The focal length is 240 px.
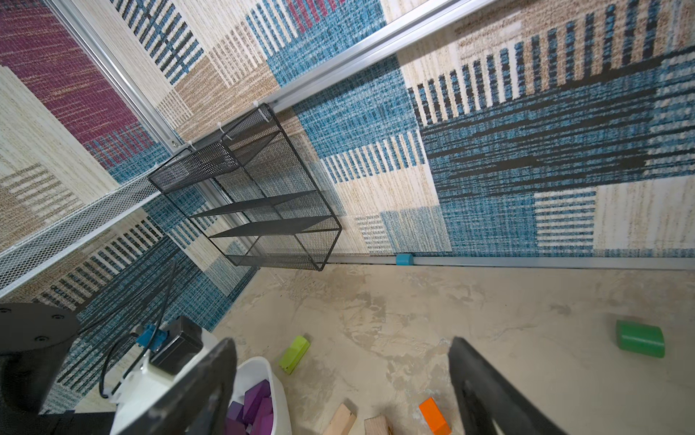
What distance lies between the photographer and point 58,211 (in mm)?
510

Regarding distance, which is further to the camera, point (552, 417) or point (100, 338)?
point (100, 338)

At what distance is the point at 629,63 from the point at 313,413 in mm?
578

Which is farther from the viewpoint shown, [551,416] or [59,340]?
[551,416]

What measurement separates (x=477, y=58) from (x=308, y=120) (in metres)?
0.288

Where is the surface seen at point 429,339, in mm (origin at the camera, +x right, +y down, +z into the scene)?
(136, 183, 387)

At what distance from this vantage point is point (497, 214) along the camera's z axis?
0.421 metres

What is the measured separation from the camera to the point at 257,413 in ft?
1.335

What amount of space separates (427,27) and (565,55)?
0.518ft

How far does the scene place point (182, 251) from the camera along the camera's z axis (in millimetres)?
692

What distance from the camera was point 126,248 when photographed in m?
0.595

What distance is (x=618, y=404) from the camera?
25.3cm

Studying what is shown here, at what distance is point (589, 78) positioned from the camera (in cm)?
27.9

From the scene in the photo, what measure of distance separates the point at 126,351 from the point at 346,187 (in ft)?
2.078

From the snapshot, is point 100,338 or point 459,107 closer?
point 459,107

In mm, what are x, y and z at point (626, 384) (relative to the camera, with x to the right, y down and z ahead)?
(303, 168, 261)

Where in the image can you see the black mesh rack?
[255, 203]

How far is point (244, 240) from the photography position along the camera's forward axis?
83.0 centimetres
